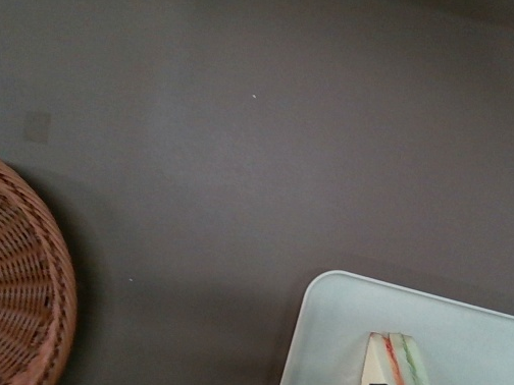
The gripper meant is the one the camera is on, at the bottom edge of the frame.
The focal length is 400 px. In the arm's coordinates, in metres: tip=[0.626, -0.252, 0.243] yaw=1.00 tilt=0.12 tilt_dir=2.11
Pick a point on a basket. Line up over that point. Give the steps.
Basket: at (11, 273)
Spot straight below the gripper: (252, 284)
Gap right in the image ≈ -0.231 m
Gap up in the image ≈ 0.018 m
Image right, in the arm's axes = (cos(yaw), sin(yaw)) = (cos(1.00), sin(1.00)) = (0.540, 0.841)
Image up, in the arm's axes = (-sin(yaw), cos(yaw)) = (-0.841, 0.540)
Move = gap right × image right + gap up × image up = -0.231 × (0.540, 0.841) + 0.018 × (-0.841, 0.540) = (-0.140, -0.185) m
Goal = tip + move = (0.626, -0.252) + (-0.140, -0.185) = (0.486, -0.437) m
Length of the move = √((-0.140)² + (-0.185)²) = 0.232 m
Lined up to begin with (within 0.02 m)? 0.232 ≥ 0.02, so no
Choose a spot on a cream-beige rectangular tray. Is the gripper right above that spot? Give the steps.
Cream-beige rectangular tray: at (486, 358)
Spot straight below the gripper: (252, 284)
Gap right in the image ≈ 0.246 m
Gap up in the image ≈ -0.085 m
Image right, in the arm's axes = (cos(yaw), sin(yaw)) = (cos(1.00), sin(1.00)) = (0.540, 0.841)
Image up, in the arm's axes = (-sin(yaw), cos(yaw)) = (-0.841, 0.540)
Move = gap right × image right + gap up × image up = 0.246 × (0.540, 0.841) + (-0.085) × (-0.841, 0.540) = (0.204, 0.161) m
Goal = tip + move = (0.626, -0.252) + (0.204, 0.161) = (0.830, -0.091) m
Length of the move = √(0.204² + 0.161²) = 0.260 m
Lined up (within 0.02 m)? 0.260 ≥ 0.02, so no
